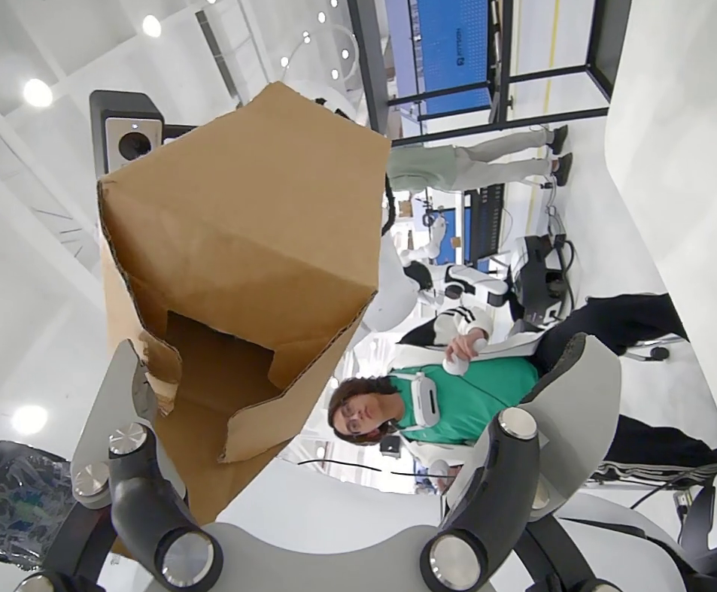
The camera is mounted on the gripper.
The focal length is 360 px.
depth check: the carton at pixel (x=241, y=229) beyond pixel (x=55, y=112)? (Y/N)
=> N
